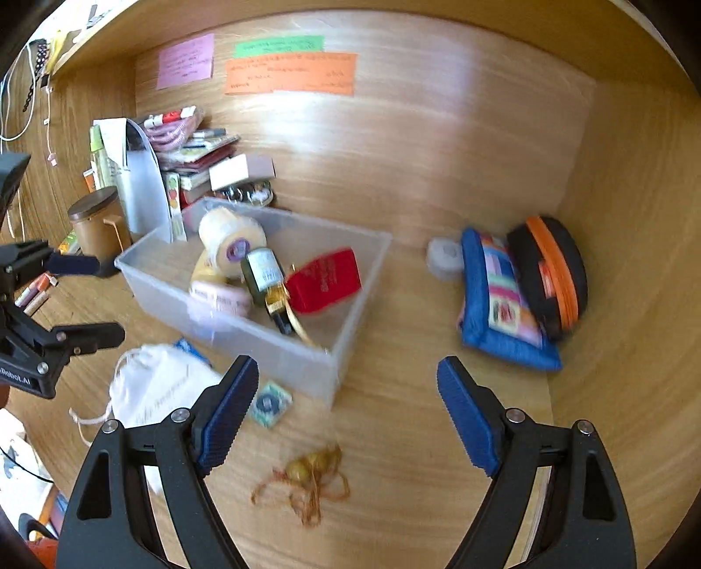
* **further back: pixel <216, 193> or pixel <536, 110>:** pixel <216, 193>
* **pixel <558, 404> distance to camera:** 202 millimeters
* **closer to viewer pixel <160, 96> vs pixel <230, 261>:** pixel <230, 261>
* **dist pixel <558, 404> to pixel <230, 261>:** 386 millimeters
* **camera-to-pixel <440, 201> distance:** 348 millimeters
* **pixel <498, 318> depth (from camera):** 227 millimeters
